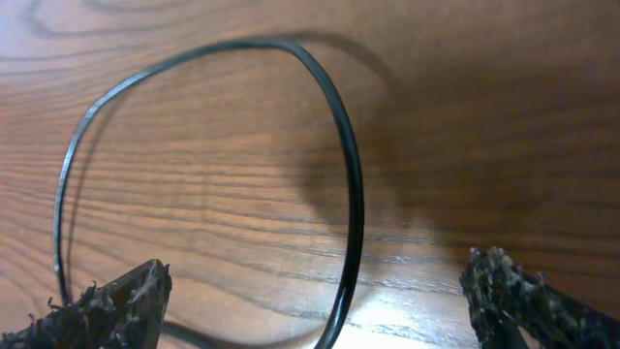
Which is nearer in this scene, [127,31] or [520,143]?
[520,143]

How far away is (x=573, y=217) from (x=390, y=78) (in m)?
0.079

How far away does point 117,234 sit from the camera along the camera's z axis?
0.201 metres

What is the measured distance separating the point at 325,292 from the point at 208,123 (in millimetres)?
105

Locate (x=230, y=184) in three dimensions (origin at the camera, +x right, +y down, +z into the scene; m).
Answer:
(-0.040, 0.006, 0.162)

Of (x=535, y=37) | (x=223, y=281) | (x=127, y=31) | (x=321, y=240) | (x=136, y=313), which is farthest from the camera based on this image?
(x=127, y=31)

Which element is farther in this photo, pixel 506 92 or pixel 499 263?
pixel 506 92

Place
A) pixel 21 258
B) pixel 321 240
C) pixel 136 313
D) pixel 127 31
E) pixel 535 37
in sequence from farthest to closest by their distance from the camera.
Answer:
1. pixel 21 258
2. pixel 127 31
3. pixel 321 240
4. pixel 535 37
5. pixel 136 313

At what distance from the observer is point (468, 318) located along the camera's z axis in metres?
0.110

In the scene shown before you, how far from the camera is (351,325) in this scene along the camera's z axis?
129 mm

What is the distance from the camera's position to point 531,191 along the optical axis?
10.4 cm

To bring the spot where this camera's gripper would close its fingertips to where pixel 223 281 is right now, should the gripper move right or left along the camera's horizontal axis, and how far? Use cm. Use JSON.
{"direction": "left", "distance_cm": 4.3}

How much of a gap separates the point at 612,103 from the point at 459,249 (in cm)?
6.5

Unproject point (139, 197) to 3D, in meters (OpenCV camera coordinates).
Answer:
(-0.103, 0.015, 0.193)

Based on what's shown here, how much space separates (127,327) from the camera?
0.082 m

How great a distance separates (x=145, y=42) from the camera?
0.652ft

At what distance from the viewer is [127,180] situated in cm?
20.0

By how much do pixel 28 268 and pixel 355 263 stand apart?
10.79 inches

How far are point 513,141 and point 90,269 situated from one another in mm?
255

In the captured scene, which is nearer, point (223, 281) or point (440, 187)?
point (440, 187)

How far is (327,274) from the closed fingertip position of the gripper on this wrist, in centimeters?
4.2

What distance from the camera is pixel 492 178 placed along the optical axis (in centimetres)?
10.9

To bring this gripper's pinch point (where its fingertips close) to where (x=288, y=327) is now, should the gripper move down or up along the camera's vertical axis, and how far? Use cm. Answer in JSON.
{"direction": "down", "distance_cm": 3.5}

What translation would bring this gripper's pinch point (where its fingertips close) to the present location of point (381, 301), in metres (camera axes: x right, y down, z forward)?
(0.030, 0.016, 0.029)

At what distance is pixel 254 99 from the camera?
0.158 m

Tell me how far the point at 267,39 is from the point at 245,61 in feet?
0.053

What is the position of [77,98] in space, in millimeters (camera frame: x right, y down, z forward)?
(-171, -55, 231)
